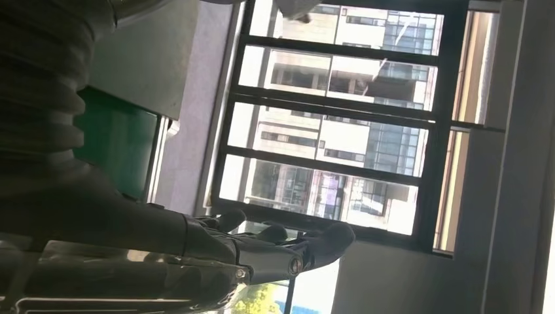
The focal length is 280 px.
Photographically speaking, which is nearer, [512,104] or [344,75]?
[512,104]

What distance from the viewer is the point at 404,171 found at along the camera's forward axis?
2.471 metres

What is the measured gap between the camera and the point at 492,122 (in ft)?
7.467

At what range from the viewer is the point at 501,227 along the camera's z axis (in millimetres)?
1942

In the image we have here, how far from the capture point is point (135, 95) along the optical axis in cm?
57.0

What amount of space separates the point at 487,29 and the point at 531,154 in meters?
1.150

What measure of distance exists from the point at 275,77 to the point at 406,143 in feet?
4.450

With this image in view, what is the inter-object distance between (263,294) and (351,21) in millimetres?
2665

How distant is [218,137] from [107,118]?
1.976 meters

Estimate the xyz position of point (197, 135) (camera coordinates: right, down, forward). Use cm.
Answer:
(-63.7, -20.7, 226.4)

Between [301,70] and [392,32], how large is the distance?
885mm

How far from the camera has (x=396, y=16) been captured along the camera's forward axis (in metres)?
2.545

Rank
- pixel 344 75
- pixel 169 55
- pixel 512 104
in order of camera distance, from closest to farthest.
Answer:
1. pixel 169 55
2. pixel 512 104
3. pixel 344 75

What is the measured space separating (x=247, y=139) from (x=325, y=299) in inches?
63.85

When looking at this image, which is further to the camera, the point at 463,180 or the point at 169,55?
the point at 463,180

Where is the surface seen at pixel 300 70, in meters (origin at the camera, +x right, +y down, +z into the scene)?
(0.233, -0.873, 2.715)

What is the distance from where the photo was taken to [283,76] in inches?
107.90

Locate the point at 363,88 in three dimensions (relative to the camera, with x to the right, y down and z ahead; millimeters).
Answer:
(804, -668, 2600)

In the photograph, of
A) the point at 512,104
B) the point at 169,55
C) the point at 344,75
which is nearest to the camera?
the point at 169,55

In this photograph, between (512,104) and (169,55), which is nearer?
(169,55)

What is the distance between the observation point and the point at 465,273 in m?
2.246

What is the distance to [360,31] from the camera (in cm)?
260.6

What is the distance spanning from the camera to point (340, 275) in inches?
96.34
